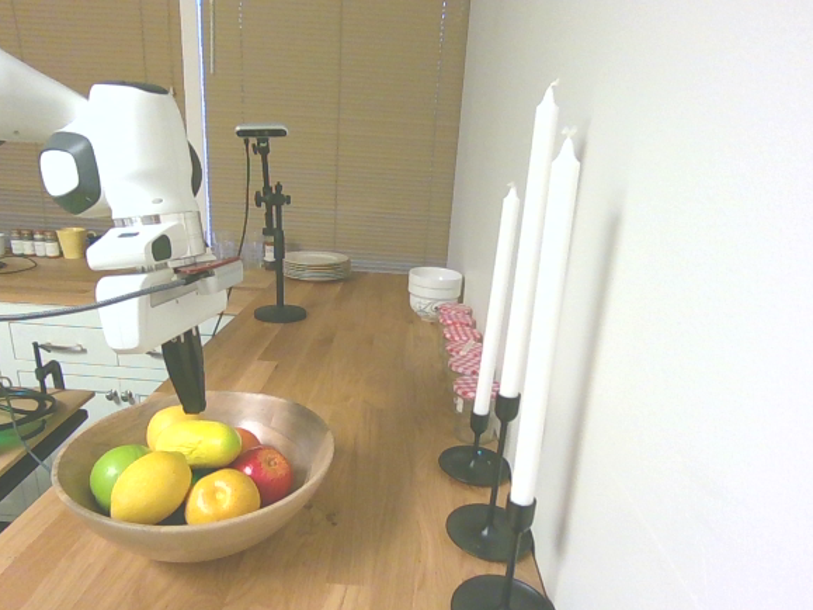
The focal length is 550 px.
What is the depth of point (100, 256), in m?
0.51
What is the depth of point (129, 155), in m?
0.52
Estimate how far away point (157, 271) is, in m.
0.53
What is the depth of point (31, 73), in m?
0.67
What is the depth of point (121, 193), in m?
0.54
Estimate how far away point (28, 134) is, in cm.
69.8
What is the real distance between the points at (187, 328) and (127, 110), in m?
0.22
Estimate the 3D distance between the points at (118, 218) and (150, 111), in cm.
10.7
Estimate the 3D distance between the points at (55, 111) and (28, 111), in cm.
2.9
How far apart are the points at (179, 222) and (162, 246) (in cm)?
3.5
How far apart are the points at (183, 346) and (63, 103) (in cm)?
36.5
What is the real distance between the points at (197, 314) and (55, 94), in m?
0.35
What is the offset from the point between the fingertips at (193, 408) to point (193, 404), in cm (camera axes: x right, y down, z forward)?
0.4, -0.6, -1.2
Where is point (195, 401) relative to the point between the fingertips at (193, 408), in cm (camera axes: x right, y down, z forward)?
0.8, -1.0, -1.5
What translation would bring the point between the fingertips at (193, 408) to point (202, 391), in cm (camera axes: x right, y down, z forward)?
1.1, -1.9, 0.0
